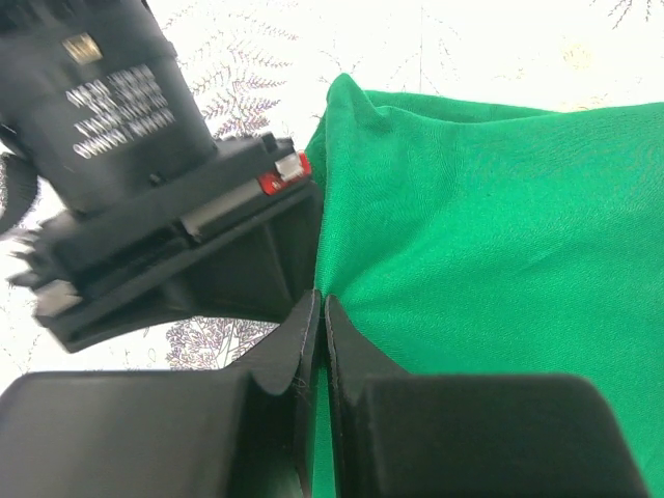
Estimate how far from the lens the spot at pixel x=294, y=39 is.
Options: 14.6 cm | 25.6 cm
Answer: 25.6 cm
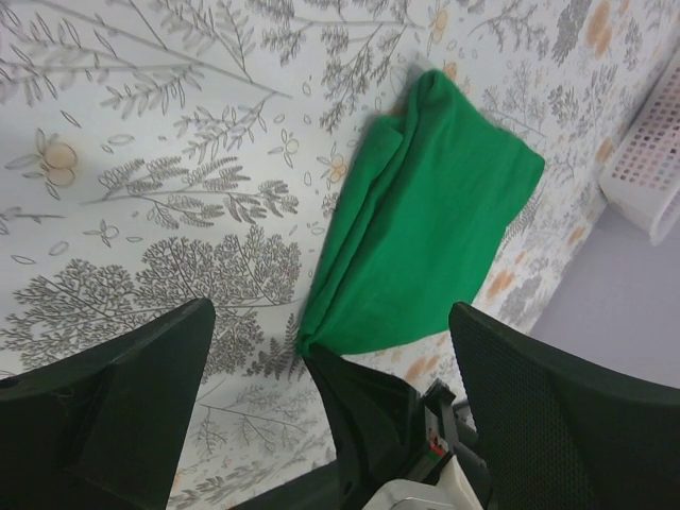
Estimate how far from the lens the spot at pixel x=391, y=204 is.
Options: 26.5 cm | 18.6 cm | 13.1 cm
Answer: 26.5 cm
